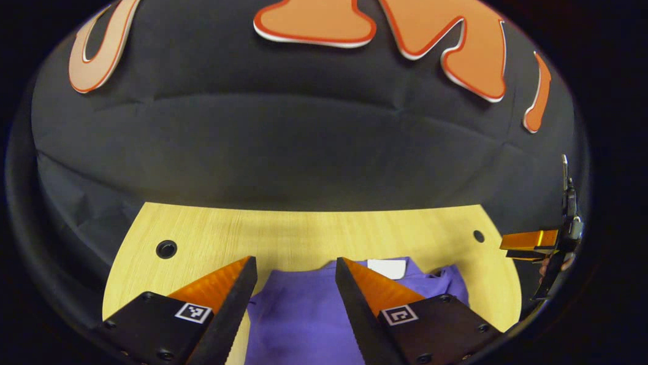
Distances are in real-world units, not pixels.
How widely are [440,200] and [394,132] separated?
14.70 inches

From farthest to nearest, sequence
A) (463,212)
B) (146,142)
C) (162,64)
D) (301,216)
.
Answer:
(463,212) > (301,216) > (146,142) > (162,64)

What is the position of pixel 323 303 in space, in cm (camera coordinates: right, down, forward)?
(0.7, 24.1, 28.7)

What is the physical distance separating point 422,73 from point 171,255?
0.598 meters

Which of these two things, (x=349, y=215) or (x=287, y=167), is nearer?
(x=287, y=167)

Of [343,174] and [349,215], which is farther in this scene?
[349,215]

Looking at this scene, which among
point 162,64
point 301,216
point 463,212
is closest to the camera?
point 162,64

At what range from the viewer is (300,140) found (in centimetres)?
30.5

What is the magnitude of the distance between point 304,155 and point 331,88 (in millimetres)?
142

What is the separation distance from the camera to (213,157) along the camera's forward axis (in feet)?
1.022

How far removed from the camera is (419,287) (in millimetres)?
327

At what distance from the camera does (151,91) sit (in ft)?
0.571

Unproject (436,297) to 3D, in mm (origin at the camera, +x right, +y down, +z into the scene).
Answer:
(62, 67, 73)

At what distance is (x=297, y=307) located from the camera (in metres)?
0.272

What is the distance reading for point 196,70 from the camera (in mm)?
175

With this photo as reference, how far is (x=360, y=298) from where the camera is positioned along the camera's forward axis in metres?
0.092

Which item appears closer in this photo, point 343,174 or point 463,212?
point 343,174

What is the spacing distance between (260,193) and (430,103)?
389 mm

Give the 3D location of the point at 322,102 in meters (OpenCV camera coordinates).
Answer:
(0.001, -0.126, 0.251)

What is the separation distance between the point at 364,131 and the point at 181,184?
1.328 ft

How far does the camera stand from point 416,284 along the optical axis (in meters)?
0.334

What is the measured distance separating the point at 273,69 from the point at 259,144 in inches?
5.66

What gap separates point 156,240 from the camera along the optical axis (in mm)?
318
